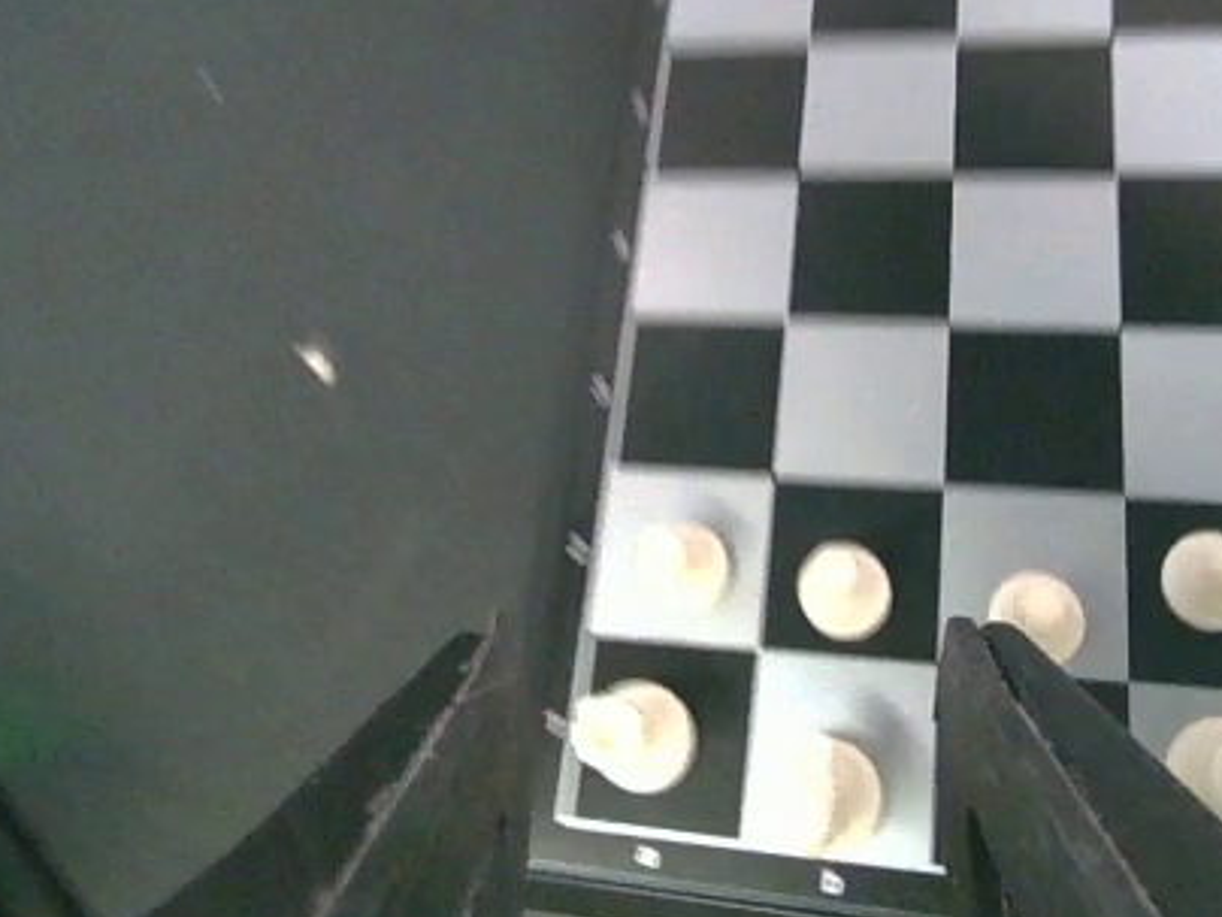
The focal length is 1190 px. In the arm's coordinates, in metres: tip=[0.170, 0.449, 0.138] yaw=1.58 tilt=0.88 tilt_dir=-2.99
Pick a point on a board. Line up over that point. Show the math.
Board: pixel (1063, 234)
Where the gripper would land: (844, 751)
Error right in the image ≈ 0.047 m
Error up in the image ≈ 0.094 m
Image right, in the arm's axes = (cos(yaw), sin(yaw)) = (cos(1.58), sin(1.58)) = (-0.009, 1.000)
Image up, in the arm's axes = (-sin(yaw), cos(yaw)) = (-1.000, -0.009)
Move = error right · image right + error up · image up = 0.047 · (-0.009, 1.000) + 0.094 · (-1.000, -0.009) = (-0.094, 0.046) m
Target = tip + move = (0.170, 0.449) + (-0.094, 0.046) = (0.076, 0.495) m
Distance to move = √((-0.094)² + 0.046²) = 0.105 m
Already lined up (within 0.02 m)? 0.105 ≥ 0.02, so no
